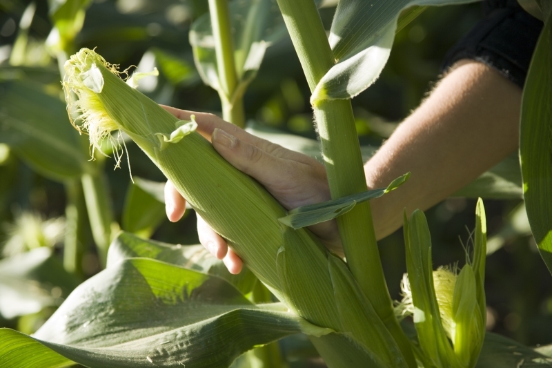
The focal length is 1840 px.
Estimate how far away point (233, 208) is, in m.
1.130
